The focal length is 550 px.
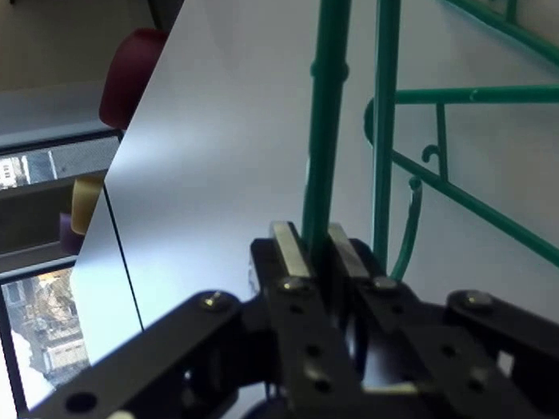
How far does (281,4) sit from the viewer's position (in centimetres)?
49.6

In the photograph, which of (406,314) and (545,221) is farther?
(545,221)

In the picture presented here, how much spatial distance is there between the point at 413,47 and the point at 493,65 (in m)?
0.063

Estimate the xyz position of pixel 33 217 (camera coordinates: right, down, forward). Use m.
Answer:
(-1.311, 0.047, 2.767)

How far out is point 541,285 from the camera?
337 mm

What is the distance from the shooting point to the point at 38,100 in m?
2.698

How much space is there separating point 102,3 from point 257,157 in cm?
253.4

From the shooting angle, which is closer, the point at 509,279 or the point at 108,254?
the point at 509,279

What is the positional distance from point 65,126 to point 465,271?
3163 mm

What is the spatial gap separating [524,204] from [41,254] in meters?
2.832

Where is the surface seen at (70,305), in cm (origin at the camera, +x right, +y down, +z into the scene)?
(-123.5, 57.3, 311.8)

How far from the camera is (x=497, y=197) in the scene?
34.6 centimetres

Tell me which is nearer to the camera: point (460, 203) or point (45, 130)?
point (460, 203)

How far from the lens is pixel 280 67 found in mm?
522

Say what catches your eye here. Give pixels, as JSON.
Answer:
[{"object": "triangular clothes hanger", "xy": [330, 69]}]

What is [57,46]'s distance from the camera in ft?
8.602

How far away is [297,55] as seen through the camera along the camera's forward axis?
49.4cm

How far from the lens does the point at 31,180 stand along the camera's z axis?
3205 mm
